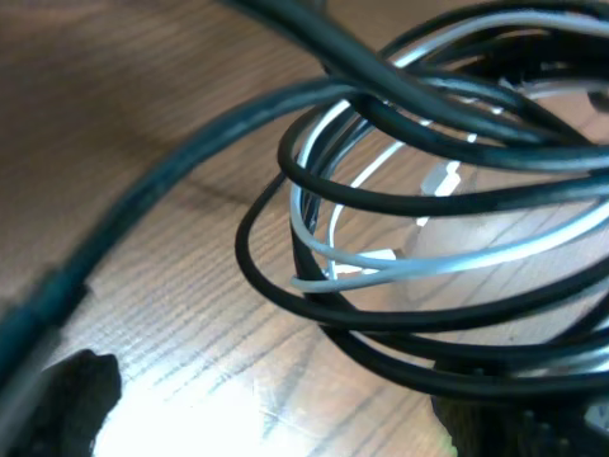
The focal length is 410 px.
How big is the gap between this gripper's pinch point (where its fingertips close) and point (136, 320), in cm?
10.1

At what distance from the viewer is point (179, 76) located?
0.188 m

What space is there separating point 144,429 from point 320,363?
96 mm

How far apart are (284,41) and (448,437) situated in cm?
27.4

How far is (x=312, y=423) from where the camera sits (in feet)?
0.732

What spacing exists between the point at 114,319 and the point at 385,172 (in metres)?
0.176

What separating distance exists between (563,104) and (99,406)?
450 mm

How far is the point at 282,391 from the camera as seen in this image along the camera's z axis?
21.3 centimetres

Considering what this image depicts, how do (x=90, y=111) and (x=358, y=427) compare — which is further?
(x=358, y=427)

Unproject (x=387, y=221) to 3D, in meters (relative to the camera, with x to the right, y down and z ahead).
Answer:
(0.051, -0.004, 0.261)

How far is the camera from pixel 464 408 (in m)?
0.089

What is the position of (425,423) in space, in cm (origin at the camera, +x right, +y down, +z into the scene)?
(7.9, 12.7, 27.4)

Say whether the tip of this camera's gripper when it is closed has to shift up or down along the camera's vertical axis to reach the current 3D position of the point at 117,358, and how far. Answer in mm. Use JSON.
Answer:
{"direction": "down", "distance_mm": 21}

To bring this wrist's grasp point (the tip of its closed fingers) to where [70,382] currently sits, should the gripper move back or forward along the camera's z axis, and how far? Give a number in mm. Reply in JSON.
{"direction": "back", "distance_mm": 18}

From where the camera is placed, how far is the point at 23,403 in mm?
64

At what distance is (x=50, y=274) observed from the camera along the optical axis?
154 mm

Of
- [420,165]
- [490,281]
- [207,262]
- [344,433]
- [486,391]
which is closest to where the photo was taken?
[486,391]

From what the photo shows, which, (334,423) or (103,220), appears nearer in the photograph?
(103,220)

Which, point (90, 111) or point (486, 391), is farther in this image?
point (90, 111)

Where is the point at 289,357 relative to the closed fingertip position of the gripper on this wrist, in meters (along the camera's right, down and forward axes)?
(0.000, 0.034, 0.121)

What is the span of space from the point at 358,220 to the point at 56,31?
17.6 centimetres

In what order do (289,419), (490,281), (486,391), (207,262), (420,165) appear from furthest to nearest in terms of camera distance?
1. (490,281)
2. (420,165)
3. (289,419)
4. (207,262)
5. (486,391)

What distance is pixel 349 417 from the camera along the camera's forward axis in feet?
0.780

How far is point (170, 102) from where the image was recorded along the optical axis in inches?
7.28

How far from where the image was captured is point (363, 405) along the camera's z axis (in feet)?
0.802

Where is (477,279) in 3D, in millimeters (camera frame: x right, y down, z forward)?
(127, 38, 312)
